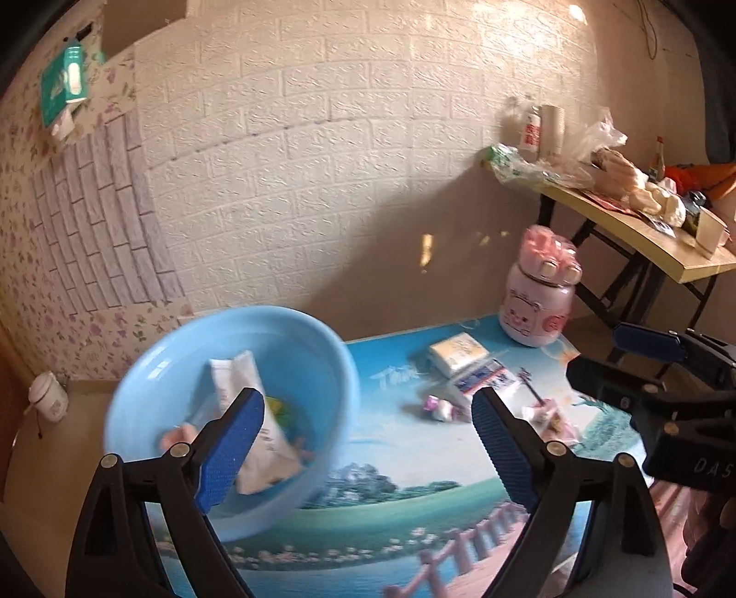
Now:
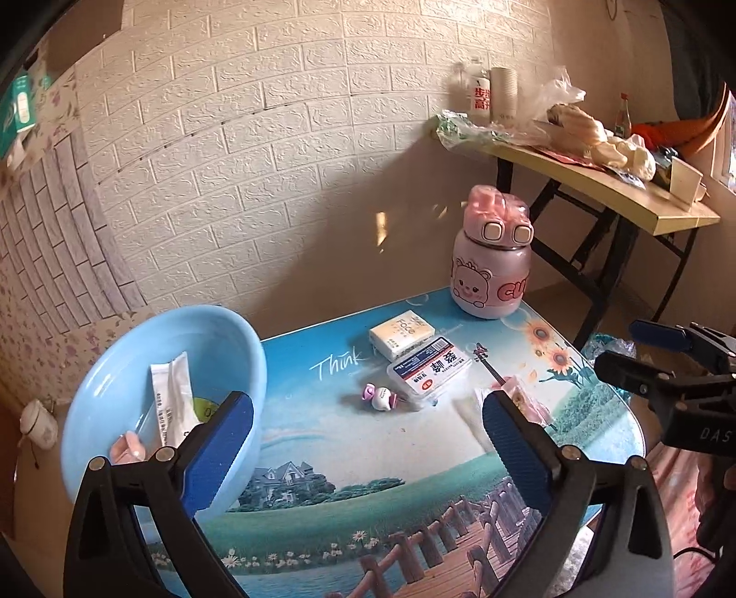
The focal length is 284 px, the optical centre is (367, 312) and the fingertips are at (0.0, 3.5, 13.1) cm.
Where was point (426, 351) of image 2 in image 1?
[483, 371]
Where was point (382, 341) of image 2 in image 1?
[442, 358]
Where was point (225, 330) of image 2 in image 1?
[301, 333]
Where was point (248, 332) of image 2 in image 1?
[332, 338]
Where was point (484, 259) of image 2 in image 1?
[535, 293]
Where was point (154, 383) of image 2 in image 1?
[216, 378]
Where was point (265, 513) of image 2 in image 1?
[327, 510]
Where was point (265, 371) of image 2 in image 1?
[357, 377]
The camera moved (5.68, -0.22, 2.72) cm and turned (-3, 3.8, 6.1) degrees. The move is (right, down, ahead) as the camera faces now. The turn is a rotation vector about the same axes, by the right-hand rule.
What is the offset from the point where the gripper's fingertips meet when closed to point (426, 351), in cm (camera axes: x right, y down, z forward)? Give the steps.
Match in image 1: (483, 371)
Lens distortion: too large to triangulate
Estimated depth ≈ 28.8 cm
Right of the camera ≈ 6.1 cm
Down from the camera ≈ 4.1 cm
Offset = (right, down, depth) − fingertips = (6.1, 4.1, 28.8) − (0.0, 3.5, 13.1) = (6.1, 0.6, 15.7) cm
If I closed now, would that point be between the fingertips? no
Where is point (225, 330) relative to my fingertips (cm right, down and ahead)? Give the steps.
Match in image 1: (301, 333)
Lens distortion: too large to triangulate
Estimated depth ≈ 25.5 cm
Right of the camera ≈ -14.0 cm
Down from the camera ≈ 1.8 cm
Offset = (right, down, depth) − fingertips = (-14.0, 1.8, 25.5) − (0.0, 3.5, 13.1) = (-14.0, -1.7, 12.4) cm
If I closed now, would that point be between the fingertips? no
